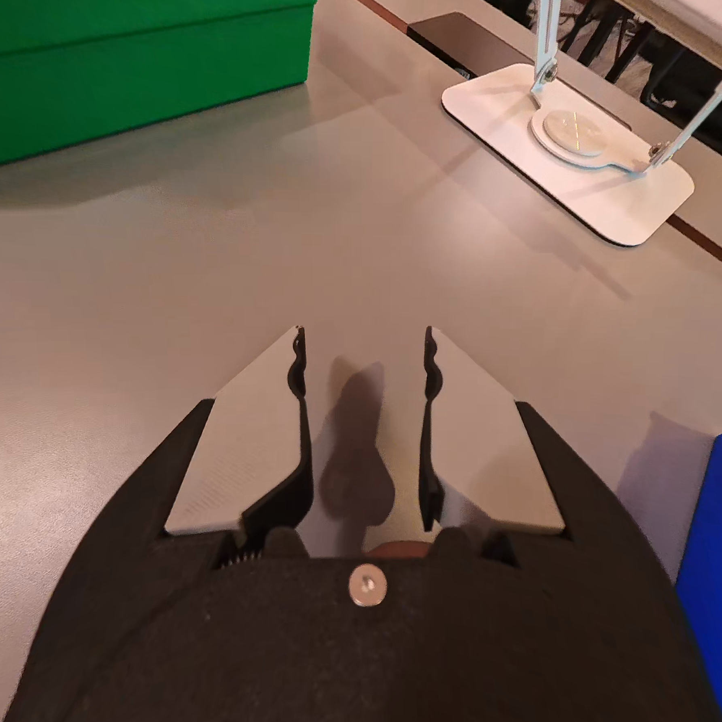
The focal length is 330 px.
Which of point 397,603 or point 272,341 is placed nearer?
point 397,603

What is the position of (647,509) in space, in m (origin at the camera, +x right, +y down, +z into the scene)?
(0.154, 0.080, 0.175)

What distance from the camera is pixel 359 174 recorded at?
0.250m

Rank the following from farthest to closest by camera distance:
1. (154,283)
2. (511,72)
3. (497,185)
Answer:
1. (511,72)
2. (497,185)
3. (154,283)

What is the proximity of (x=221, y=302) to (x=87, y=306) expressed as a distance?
6.5cm

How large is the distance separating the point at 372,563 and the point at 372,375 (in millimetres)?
132

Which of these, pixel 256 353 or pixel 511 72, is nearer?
pixel 256 353

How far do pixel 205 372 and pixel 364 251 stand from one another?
125mm

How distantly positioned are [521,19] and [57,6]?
92.07 inches

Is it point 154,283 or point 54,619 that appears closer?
point 54,619

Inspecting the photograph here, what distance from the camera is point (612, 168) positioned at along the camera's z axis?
0.994 feet

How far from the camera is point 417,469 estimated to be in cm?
16.5

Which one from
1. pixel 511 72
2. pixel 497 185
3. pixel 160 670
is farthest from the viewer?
pixel 511 72

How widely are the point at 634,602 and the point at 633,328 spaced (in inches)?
9.43

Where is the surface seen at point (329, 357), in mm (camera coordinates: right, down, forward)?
(-18, -2, 183)

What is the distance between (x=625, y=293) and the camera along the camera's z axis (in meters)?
0.242

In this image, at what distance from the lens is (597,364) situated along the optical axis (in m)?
0.210

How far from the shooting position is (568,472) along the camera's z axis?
71 mm

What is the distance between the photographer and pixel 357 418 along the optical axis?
0.171 metres

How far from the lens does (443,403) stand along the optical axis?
0.298 feet

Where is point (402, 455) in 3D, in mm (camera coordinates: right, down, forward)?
(21, 48, 167)

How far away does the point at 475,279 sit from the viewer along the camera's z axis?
0.224 meters

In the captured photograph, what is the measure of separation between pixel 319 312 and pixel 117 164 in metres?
0.168
